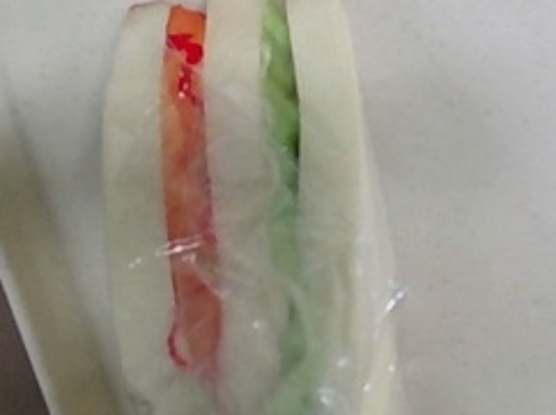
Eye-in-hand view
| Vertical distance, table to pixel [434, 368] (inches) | 0.0 |
